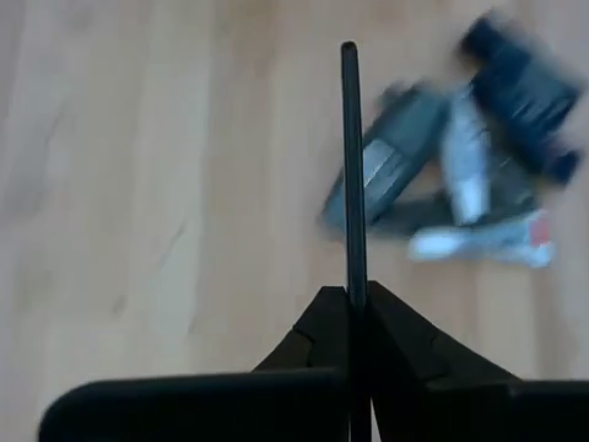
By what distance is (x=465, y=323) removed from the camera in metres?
0.27

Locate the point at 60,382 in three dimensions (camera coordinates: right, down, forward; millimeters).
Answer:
(-152, 105, 264)

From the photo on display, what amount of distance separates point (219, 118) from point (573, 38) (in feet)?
0.95

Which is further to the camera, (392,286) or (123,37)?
(123,37)

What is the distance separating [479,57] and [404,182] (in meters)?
0.13

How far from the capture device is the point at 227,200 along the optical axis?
0.29m

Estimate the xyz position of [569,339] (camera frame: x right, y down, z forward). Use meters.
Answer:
(0.195, 0.084, 0.267)

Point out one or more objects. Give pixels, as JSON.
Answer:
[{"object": "thin flat packet", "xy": [349, 160]}]

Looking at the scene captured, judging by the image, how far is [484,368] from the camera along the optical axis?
6.0cm

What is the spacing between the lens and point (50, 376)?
26.5 centimetres

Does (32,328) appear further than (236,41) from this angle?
No

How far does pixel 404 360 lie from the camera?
0.06 metres

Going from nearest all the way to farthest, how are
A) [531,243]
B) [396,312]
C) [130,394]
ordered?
[130,394], [396,312], [531,243]

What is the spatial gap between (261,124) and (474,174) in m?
0.15

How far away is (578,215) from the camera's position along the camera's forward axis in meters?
0.28

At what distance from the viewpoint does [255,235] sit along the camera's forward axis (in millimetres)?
281

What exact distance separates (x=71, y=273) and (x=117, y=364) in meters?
0.07

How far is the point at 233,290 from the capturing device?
27.5 centimetres
